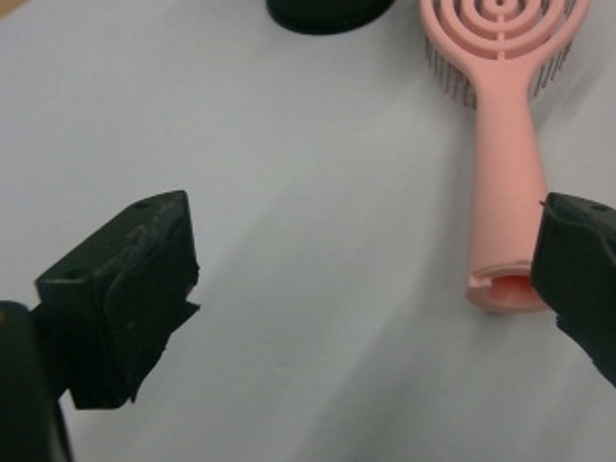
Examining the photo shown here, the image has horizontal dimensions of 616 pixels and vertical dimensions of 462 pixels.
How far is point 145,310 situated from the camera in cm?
7.8

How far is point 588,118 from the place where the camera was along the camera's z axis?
18.6cm

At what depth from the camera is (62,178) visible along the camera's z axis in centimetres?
22.5

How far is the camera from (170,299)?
0.284 feet

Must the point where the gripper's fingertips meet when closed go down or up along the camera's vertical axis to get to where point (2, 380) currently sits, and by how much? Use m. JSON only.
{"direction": "down", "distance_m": 0.024}

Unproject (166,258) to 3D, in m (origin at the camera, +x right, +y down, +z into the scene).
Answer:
(-0.028, 0.006, 0.086)

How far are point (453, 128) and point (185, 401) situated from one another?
0.17 m

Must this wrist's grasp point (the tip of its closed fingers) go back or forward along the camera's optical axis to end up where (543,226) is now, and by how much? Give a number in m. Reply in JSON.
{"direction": "back", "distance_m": 0.021}

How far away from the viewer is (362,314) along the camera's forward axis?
16.0cm

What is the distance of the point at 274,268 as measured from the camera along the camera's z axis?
0.580 ft

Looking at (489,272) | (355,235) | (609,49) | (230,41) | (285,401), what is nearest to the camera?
(489,272)

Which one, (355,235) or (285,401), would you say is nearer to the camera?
(285,401)

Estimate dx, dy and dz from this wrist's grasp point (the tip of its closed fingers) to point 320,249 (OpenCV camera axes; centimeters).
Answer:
(-0.7, 1.2, 7.0)

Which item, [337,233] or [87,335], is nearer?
[87,335]

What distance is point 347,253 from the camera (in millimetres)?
174

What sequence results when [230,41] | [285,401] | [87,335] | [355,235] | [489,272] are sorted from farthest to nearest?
[230,41] > [355,235] > [285,401] > [489,272] > [87,335]

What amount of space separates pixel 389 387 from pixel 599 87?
0.18 metres

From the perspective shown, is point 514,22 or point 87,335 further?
point 514,22

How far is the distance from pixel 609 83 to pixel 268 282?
0.19 meters

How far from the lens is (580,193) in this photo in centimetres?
16.8

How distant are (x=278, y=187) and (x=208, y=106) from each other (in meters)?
0.07

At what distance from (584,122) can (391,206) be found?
0.10m

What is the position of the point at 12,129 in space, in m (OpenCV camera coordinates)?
(-0.170, -0.058, 0.251)

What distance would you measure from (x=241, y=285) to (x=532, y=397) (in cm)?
11.5

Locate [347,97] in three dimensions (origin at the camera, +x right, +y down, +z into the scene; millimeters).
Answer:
(21, -70, 218)

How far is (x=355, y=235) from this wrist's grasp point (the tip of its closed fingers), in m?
0.07

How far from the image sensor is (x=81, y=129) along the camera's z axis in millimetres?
241
